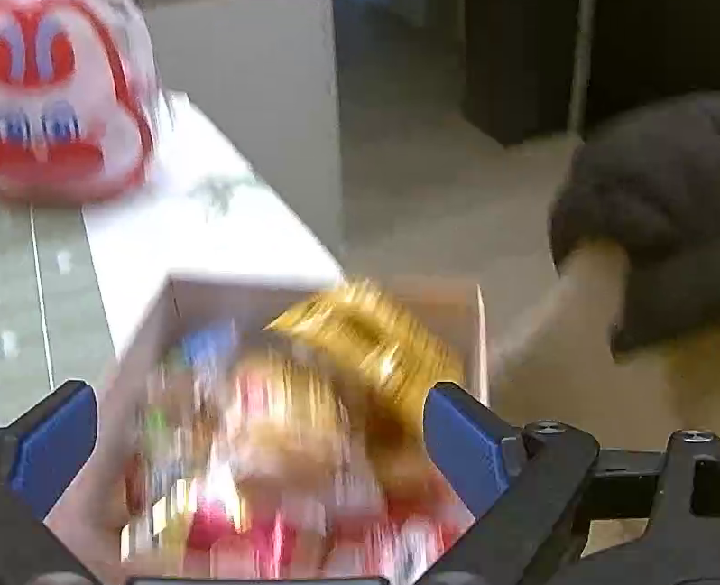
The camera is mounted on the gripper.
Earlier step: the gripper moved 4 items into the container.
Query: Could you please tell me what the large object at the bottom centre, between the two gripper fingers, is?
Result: An open box of assorted items.
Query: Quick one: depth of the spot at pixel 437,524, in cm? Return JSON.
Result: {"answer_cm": 32.9}
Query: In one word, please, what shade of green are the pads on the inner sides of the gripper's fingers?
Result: Blue
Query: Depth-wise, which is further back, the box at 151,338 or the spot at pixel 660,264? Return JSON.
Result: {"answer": "spot at pixel 660,264"}
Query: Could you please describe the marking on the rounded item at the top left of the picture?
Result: It has a red and white cartoon-like face with blue eyes.
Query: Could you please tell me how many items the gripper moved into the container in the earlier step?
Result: The gripper moved 4 items into the container.
